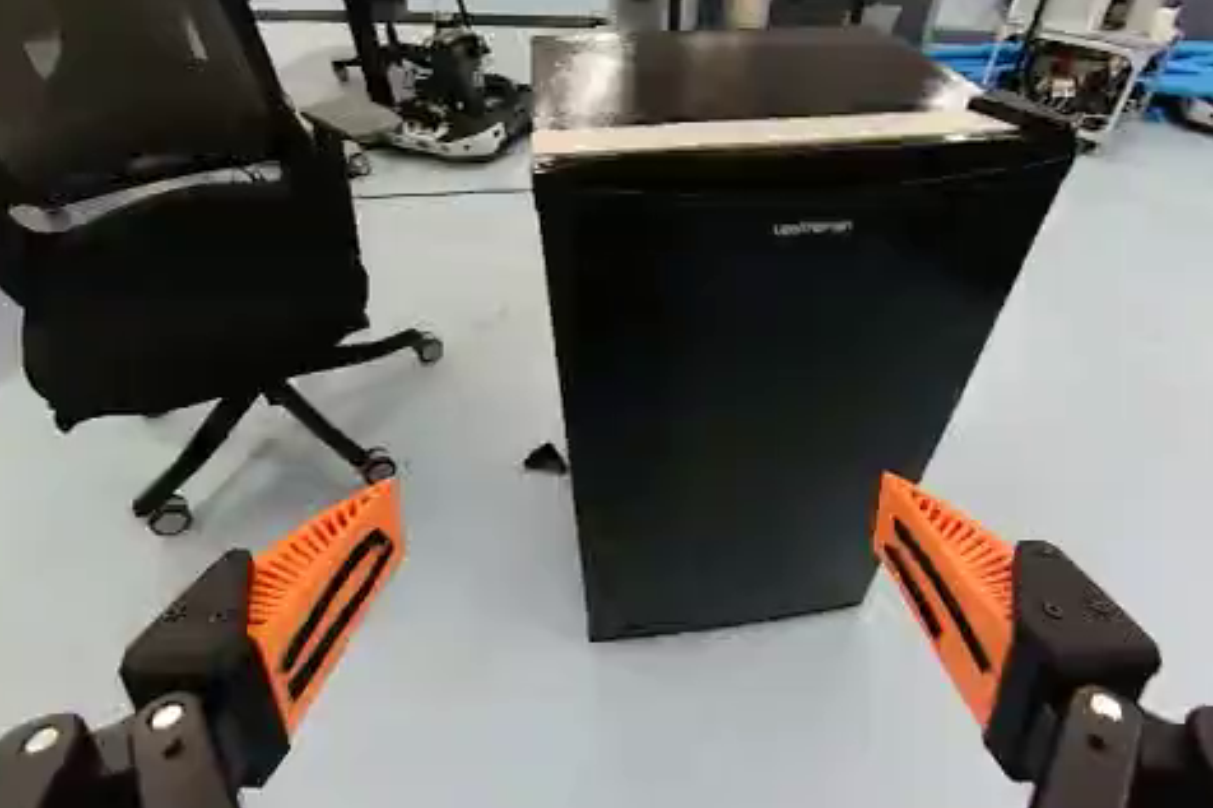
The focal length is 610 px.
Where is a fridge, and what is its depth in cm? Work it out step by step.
Pixel: (796, 347)
Edge pixels: (551, 329), (987, 337)
Span in pixels = √((987 − 551)² + (337 − 329)²) = 436 px
True span ≈ 44.7 cm
Distance = focal length × true span ÷ span in pixels = 610 × 44.7 ÷ 436 = 62.5 cm
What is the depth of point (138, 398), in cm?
82.1
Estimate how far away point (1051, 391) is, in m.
1.392
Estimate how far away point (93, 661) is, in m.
0.948
